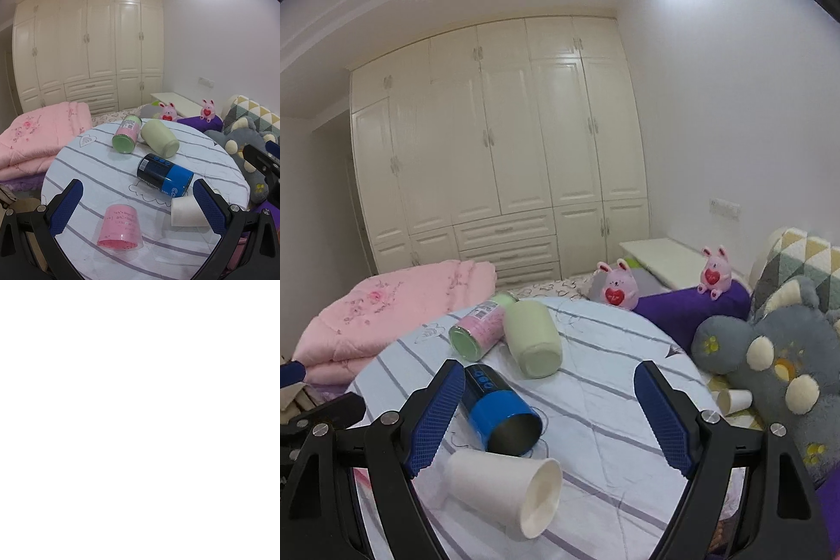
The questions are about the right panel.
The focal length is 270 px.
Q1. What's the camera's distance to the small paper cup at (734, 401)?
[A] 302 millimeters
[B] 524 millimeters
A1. [B]

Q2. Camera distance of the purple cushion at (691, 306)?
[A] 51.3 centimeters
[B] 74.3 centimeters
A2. [B]

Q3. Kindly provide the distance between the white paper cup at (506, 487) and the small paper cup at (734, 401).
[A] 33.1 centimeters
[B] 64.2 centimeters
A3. [B]

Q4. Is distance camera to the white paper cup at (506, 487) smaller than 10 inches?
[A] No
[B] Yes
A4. [B]

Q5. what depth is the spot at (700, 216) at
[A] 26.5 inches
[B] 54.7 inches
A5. [B]

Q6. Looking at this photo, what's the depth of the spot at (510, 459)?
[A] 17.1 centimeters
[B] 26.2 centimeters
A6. [A]

